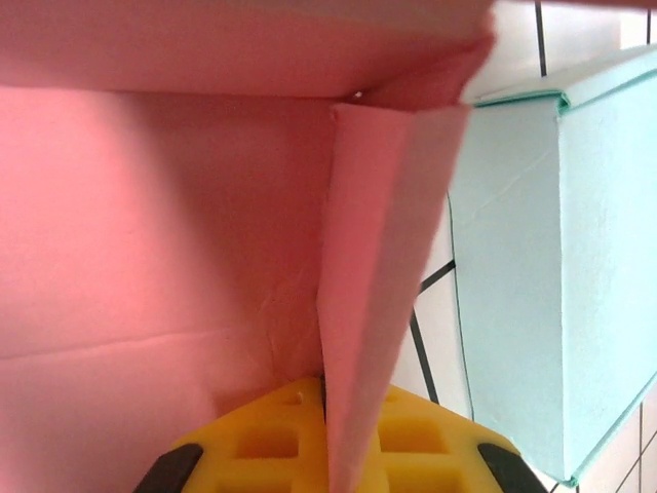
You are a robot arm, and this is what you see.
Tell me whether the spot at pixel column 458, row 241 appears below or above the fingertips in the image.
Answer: above
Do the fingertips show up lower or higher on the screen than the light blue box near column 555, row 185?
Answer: lower
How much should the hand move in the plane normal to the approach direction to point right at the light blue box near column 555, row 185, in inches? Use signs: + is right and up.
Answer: [2.5, 1.5]
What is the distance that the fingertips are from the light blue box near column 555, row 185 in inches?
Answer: 3.4
